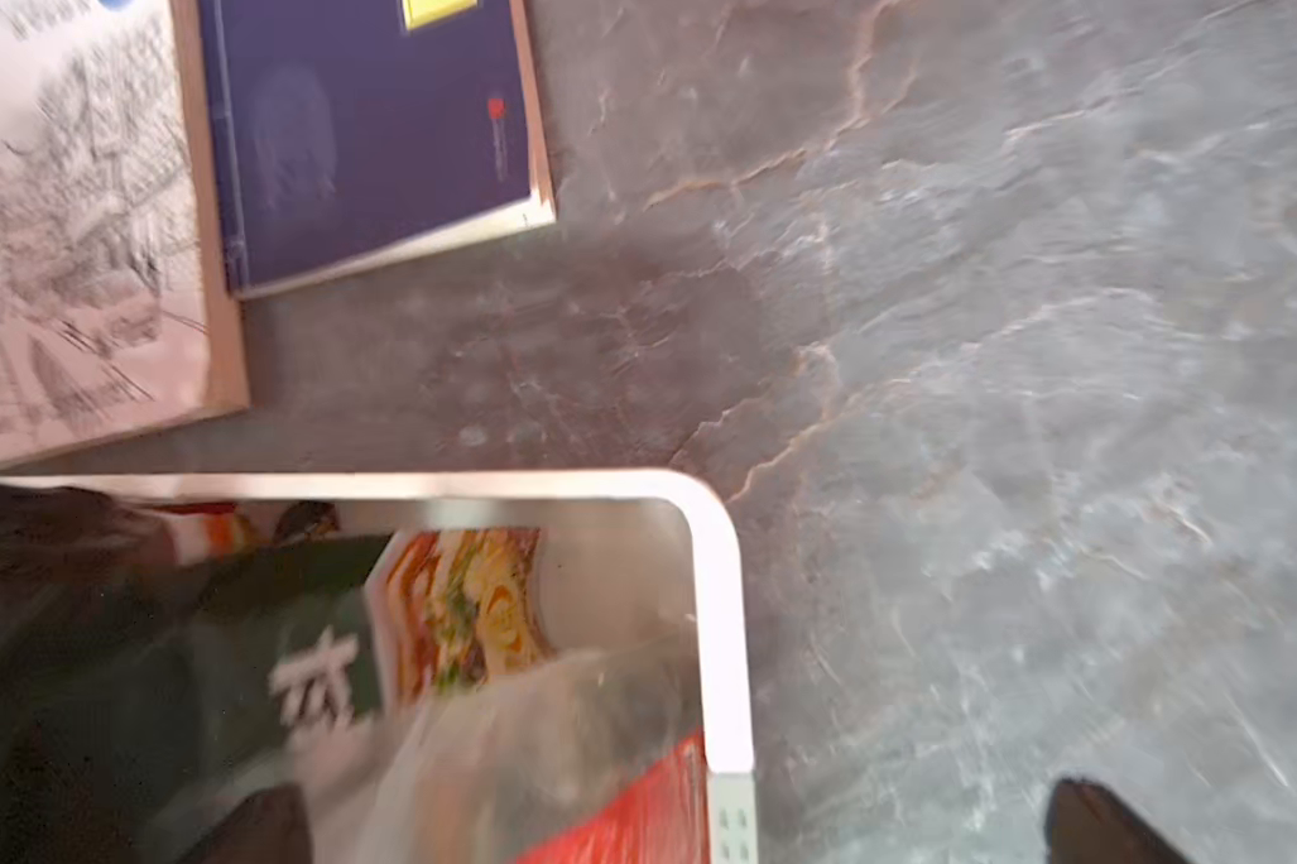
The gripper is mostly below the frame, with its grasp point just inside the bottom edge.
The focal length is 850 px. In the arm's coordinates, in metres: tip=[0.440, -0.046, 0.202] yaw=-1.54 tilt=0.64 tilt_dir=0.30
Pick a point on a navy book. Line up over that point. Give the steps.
Navy book: at (370, 73)
Where the gripper would land: (778, 616)
Gap right in the picture ≈ -0.147 m
Gap up in the picture ≈ 0.179 m
Picture right, in the arm's axes = (cos(yaw), sin(yaw)) = (cos(-1.54), sin(-1.54)) = (0.031, -1.000)
Picture up, in the arm's axes = (-sin(yaw), cos(yaw)) = (1.000, 0.031)
Move = gap right * picture right + gap up * picture up = -0.147 * (0.031, -1.000) + 0.179 * (1.000, 0.031) = (0.174, 0.153) m
Target = tip + move = (0.440, -0.046) + (0.174, 0.153) = (0.614, 0.107) m
Length of the move = sqrt(0.174^2 + 0.153^2) = 0.232 m
Lined up before the move (within 0.02 m)? 0.232 >= 0.02, so no
